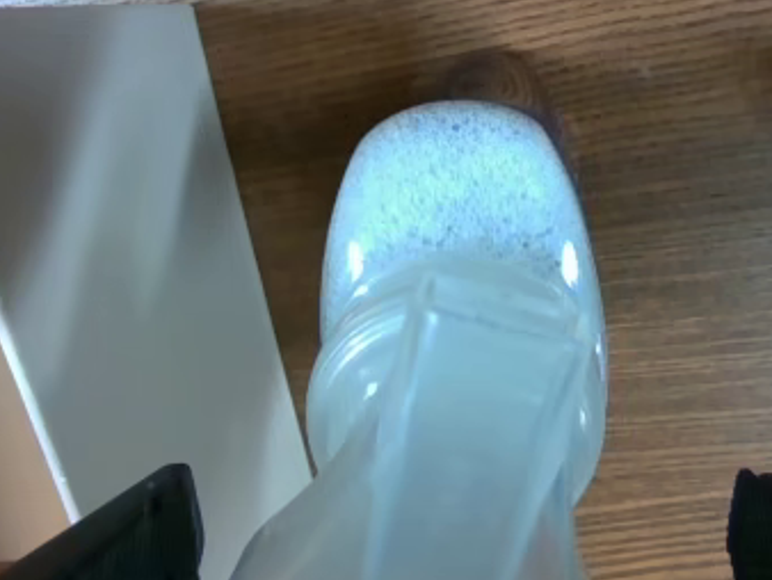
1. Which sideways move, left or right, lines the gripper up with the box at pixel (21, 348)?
Left.
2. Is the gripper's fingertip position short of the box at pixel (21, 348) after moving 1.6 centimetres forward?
Yes.
